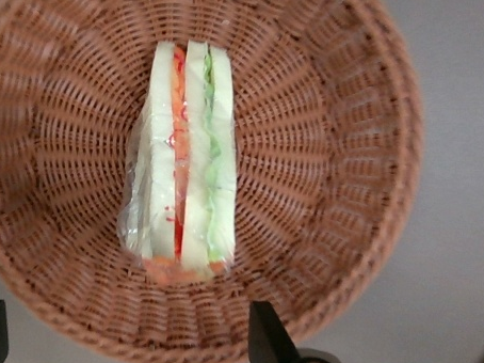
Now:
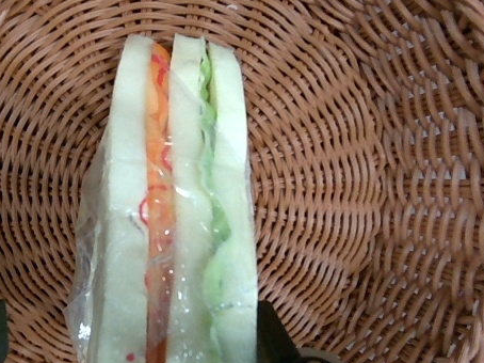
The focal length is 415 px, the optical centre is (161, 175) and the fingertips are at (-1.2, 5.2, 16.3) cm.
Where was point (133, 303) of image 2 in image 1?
[167, 184]
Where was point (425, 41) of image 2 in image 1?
[348, 44]
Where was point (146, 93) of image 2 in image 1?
[171, 76]
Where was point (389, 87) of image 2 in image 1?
[332, 74]
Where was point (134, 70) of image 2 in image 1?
[163, 63]
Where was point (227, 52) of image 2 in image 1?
[222, 52]
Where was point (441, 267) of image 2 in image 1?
[365, 193]
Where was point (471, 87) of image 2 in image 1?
[375, 73]
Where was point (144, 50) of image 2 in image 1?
[169, 51]
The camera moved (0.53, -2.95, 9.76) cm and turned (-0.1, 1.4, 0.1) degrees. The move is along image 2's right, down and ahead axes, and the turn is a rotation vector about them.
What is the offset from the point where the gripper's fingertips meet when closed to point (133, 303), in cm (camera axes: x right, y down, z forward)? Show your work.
Match in image 1: (167, 184)
Lens distortion: small
Without the rotation = (167, 184) rotated by (0.1, -1.4, -0.1) degrees = (157, 183)
Disparity in y = 183 - 303 = -120 px
Pixels from centre = 183 - 175 = 8 px
Depth = (focal length × move down - pixels from centre × move ahead) / disparity = (415 × (-2.95) - 8 × 9.76) / (-120) = (-1224.25 - 78.08) / (-120) = -1302.33 / (-120) = 10.9 cm
Right of the camera = (x - centre x) × depth / focal length = (133 - 161) × 10.9 / 415 = -0.7 cm
Down from the camera = (y - centre y) × depth / focal length = (303 - 175) × 10.9 / 415 = 3.4 cm
From the fingertips = (right, down, depth) - fingertips = (-0.7, 3.4, 10.9) - (-1.2, 5.2, 16.3) = (0.5, -1.8, -5.4) cm
If I closed now, would that point be between the fingertips? no
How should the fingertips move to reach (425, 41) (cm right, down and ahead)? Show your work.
Match in image 1: (348, 44)
Lens distortion: small
Without the rotation = (348, 44) rotated by (0.1, -1.4, -0.1) degrees = (336, 44)
Disparity in x = 336 - 425 = -89 px
Pixels from centre = 336 - 161 = 175 px
Depth = (focal length × move right - pixels from centre × move ahead) / disparity = (415 × 0.53 - 175 × 9.76) / (-89) = (219.95 - 1708) / (-89) = -1488.05 / (-89) = 16.7 cm
Right of the camera = (x - centre x) × depth / focal length = (425 - 161) × 16.7 / 415 = 10.6 cm
Down from the camera = (y - centre y) × depth / focal length = (41 - 175) × 16.7 / 415 = -5.4 cm
From the fingertips = (right, down, depth) - fingertips = (10.6, -5.4, 16.7) - (-1.2, 5.2, 16.3) = (11.8, -10.6, 0.4) cm
If I closed now, would that point be between the fingertips? no
